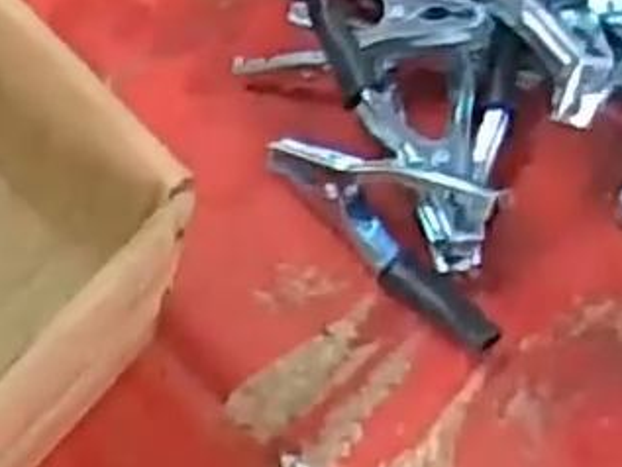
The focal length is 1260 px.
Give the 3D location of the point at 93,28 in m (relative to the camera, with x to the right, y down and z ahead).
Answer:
(-0.125, -0.117, 0.709)

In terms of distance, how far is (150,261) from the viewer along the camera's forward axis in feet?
1.59

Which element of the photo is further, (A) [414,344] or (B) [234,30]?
(B) [234,30]

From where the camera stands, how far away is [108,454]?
58.9cm

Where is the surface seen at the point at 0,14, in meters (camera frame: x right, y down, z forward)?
(-0.124, -0.087, 0.491)

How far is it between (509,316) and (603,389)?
0.179ft

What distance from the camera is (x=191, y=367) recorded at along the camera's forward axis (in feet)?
2.03

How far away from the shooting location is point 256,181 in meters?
0.65

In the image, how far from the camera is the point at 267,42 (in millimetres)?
699

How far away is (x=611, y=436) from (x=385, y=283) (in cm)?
12.6

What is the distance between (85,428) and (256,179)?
15.3cm

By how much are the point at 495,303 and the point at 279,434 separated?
12.7cm

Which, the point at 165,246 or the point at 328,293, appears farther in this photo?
the point at 328,293

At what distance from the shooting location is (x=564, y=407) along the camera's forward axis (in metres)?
0.61

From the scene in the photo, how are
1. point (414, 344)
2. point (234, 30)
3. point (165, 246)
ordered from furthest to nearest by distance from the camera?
point (234, 30) → point (414, 344) → point (165, 246)

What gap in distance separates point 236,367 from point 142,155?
0.17 meters

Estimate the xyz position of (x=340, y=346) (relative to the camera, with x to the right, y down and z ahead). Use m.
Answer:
(0.014, 0.055, 0.622)

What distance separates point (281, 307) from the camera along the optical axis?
637mm

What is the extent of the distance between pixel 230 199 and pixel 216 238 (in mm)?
22

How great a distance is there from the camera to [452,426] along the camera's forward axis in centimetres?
60.7

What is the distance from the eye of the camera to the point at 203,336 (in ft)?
2.04

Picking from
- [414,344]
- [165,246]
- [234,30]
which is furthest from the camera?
[234,30]
